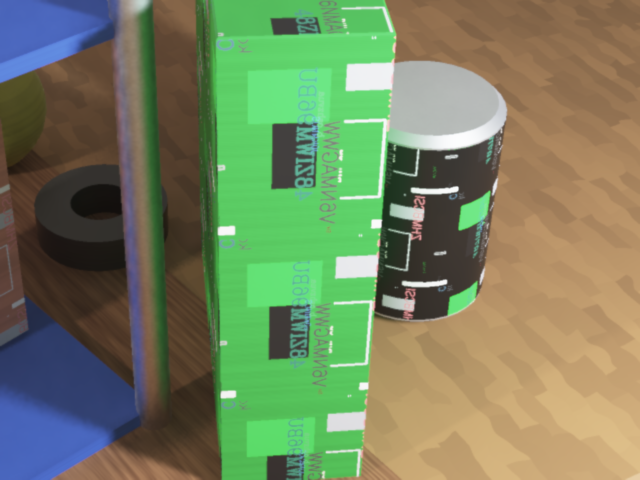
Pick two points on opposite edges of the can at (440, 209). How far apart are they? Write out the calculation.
Physical size ≈ 12.4 cm
Edges: (431, 320), (452, 65)
Size in pixels = √((452 - 431)² + (320 - 65)²) = 256 px
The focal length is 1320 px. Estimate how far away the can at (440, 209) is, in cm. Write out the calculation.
Depth = focal length · physical size / size in pixels = 1320 · 12.4 / 256 = 63.9 cm
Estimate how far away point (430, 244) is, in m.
0.620
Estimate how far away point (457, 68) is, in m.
0.635
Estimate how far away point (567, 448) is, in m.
0.591
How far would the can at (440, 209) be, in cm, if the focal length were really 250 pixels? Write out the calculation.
Depth = focal length · physical size / size in pixels = 250 · 12.4 / 256 = 12.1 cm
